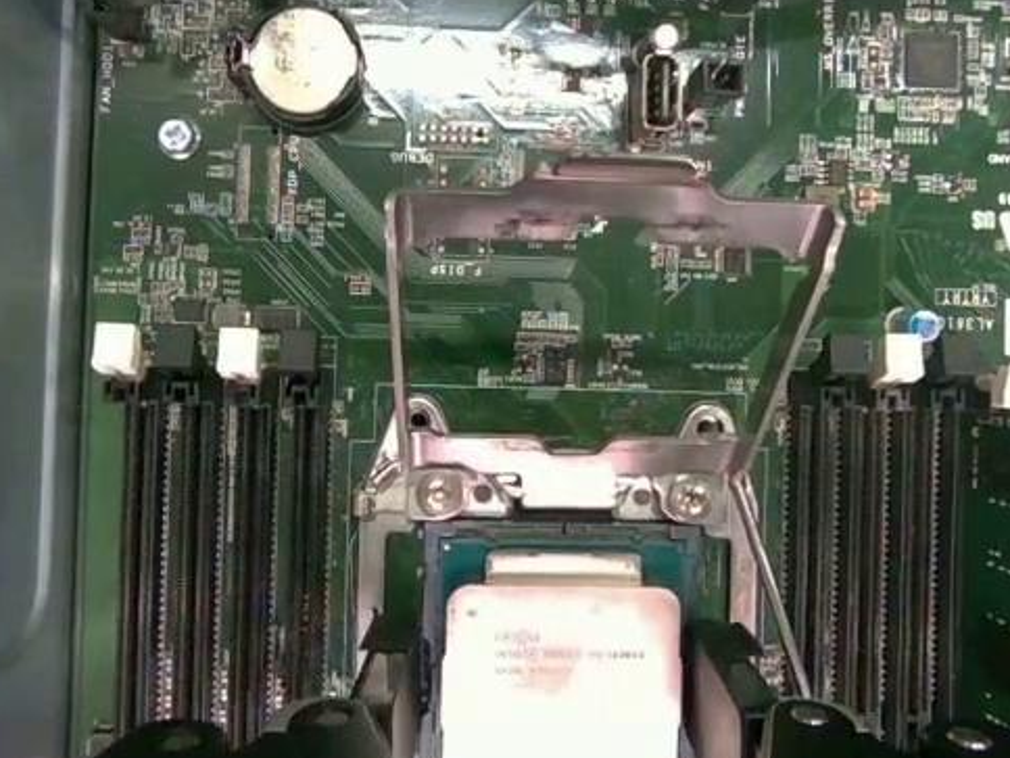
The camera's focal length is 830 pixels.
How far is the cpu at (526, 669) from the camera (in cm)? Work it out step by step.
Actual size ~ 4.5 cm
Edges: (432, 668), (680, 673)
Size in pixels = sqrt((680 - 432)**2 + (673 - 668)**2) = 248 px
Distance from the camera = focal length * actual size / size in pixels = 830 * 4.5 / 248 = 15.1 cm
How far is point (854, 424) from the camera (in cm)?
15.7
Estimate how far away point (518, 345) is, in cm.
15.9
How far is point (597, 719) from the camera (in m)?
0.150
